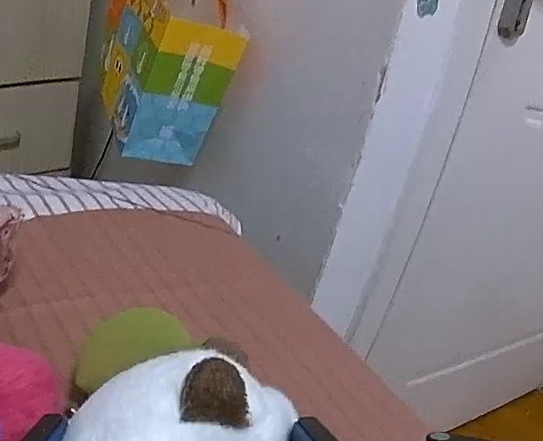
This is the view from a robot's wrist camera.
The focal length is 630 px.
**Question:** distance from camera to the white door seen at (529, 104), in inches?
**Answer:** 31.7 inches.

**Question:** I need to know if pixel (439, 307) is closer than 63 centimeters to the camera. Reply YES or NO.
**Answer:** NO.

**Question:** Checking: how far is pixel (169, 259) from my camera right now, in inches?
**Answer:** 15.3 inches.

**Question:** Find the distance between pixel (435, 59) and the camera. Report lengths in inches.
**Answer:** 25.9 inches.

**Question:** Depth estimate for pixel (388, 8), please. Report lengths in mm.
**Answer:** 614 millimeters.

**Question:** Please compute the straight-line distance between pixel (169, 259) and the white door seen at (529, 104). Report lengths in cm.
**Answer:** 62.4 centimeters.

